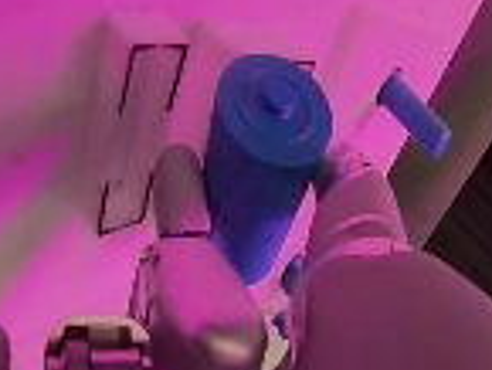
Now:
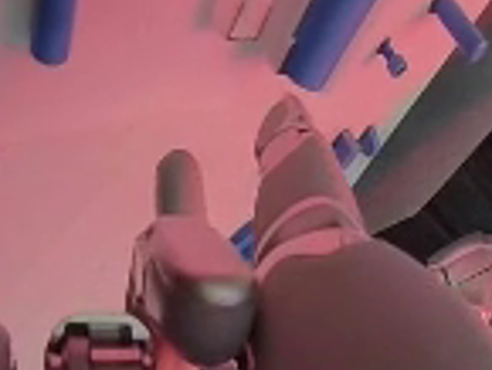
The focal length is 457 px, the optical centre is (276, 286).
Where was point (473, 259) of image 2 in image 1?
hidden
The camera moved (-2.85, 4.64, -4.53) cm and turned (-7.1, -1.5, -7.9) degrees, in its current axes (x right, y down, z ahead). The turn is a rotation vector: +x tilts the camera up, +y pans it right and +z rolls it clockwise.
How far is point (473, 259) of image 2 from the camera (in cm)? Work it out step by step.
Same point in image 1: hidden, so can't triangulate
Estimated depth ≈ 40.3 cm
